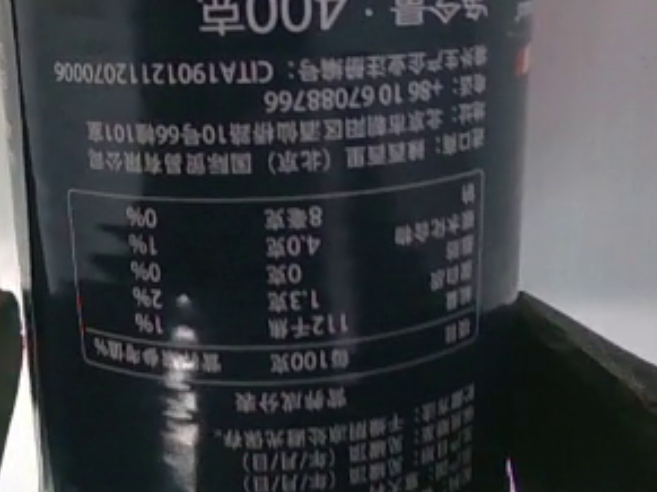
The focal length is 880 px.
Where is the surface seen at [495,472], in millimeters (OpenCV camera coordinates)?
(23, 31, 124)

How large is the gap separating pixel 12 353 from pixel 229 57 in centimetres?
7.5

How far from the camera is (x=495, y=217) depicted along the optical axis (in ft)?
0.362

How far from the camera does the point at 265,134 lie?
0.306 ft

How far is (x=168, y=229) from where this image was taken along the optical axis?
0.098 meters

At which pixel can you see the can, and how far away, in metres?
[258,120], 0.093 metres

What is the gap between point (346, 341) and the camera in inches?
3.99

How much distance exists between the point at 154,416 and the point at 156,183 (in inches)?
1.13

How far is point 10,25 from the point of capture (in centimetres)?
10.4

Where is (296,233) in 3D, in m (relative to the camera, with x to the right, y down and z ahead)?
(-0.004, -0.001, 0.097)

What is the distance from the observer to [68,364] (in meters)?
0.111

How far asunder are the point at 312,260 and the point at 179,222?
15mm

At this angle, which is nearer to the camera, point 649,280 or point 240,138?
point 240,138

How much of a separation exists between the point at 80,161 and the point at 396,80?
3.7 cm

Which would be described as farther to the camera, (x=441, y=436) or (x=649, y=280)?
(x=649, y=280)

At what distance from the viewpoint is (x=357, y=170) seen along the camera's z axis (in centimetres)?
9.6

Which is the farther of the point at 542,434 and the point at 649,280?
the point at 649,280

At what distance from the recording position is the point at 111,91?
0.312 feet
